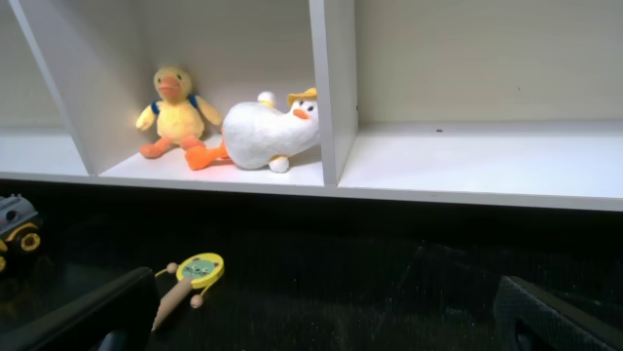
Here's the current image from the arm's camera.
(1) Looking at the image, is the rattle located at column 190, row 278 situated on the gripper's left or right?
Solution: left
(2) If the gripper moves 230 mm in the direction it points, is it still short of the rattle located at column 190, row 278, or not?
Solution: nope
